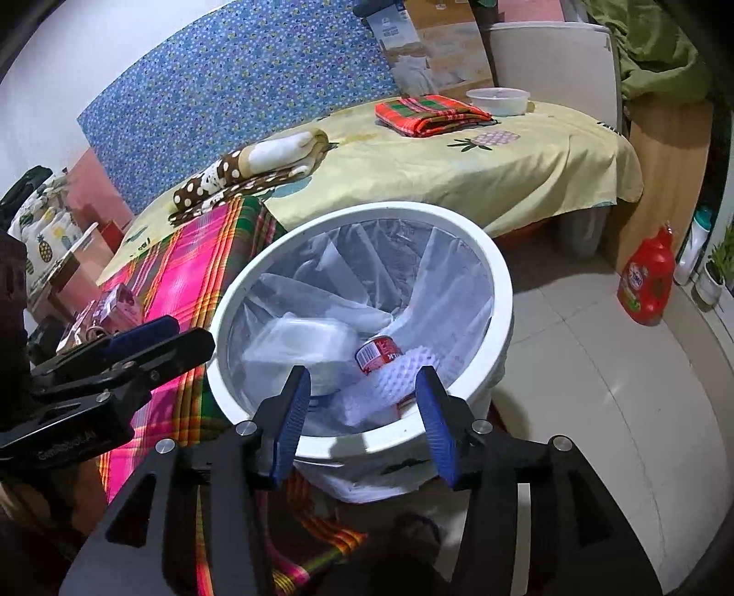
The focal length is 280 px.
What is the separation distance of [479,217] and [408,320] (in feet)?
1.064

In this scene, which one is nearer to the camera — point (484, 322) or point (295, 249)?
point (484, 322)

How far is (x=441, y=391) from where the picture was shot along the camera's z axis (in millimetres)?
97

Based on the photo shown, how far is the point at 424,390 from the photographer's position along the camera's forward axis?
0.104m

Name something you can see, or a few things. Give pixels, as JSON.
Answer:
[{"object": "clear plastic container", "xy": [302, 344]}, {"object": "red detergent jug", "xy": [647, 284]}, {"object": "red can", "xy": [378, 353]}]

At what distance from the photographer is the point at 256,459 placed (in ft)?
0.221

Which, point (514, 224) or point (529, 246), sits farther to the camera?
point (529, 246)

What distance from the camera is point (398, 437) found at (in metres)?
0.125

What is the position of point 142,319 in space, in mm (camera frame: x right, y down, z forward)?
(-271, 19, 282)

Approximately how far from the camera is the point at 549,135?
0.486m

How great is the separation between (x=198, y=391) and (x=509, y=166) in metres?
0.612

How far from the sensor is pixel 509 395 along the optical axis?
55.9 cm

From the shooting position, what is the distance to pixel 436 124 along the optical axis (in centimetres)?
59.5

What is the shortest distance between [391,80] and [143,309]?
1.404 meters

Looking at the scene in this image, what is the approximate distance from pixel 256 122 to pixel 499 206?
1.192 metres

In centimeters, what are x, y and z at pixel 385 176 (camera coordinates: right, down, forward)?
(5.3, -24.8, 50.6)

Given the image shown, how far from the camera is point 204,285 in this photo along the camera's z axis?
0.284 meters

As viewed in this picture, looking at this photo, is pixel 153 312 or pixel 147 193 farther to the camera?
pixel 147 193
